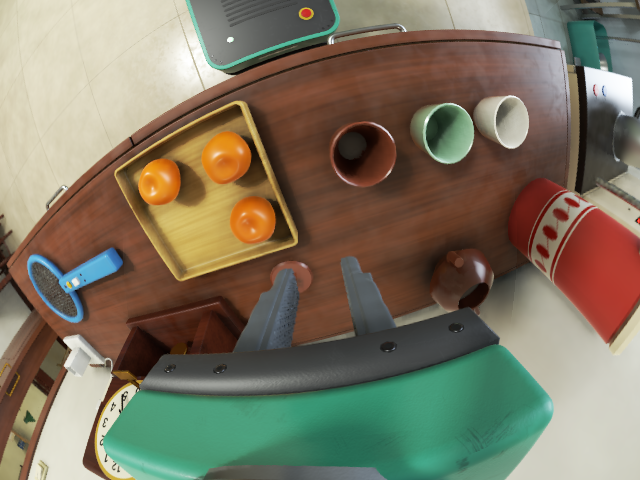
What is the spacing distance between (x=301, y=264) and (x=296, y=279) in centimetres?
2.6

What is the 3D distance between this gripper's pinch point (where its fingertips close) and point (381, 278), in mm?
237

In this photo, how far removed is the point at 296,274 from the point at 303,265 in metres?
0.019

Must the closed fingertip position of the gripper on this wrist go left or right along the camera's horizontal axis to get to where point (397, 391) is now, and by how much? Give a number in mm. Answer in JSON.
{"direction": "right", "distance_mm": 17}

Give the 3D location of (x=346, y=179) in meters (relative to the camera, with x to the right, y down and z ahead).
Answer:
(0.027, -0.061, 0.247)

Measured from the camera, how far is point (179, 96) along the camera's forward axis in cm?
86.7

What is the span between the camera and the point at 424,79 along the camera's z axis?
245mm

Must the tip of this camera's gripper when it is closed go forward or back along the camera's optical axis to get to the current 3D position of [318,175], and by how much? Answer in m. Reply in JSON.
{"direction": "forward", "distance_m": 0.119}

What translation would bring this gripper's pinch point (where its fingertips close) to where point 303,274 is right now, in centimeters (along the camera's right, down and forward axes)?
(-2.4, 2.3, 18.5)

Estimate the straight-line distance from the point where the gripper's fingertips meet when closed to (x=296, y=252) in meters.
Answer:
0.176

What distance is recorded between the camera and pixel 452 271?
0.334 metres

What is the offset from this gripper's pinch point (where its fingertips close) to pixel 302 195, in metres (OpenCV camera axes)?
(-0.022, -0.084, 0.130)

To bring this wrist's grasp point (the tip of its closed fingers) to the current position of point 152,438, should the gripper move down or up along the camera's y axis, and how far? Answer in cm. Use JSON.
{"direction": "down", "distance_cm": 2.0}

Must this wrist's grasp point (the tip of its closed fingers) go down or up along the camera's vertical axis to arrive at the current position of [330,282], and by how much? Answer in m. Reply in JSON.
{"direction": "down", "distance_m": 0.039}

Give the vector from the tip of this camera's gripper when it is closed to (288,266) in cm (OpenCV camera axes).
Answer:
(-4.5, 1.0, 17.6)

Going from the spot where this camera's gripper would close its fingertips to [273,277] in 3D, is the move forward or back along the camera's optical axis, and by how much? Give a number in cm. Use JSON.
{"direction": "forward", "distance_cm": 18.4}

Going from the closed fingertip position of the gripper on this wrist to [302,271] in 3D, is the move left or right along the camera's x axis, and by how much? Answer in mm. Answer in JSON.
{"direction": "left", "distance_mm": 25}

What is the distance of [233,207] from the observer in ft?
1.014

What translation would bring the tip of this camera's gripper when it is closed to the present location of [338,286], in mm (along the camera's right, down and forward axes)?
(30, 46, 212)

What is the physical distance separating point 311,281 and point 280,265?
0.055m
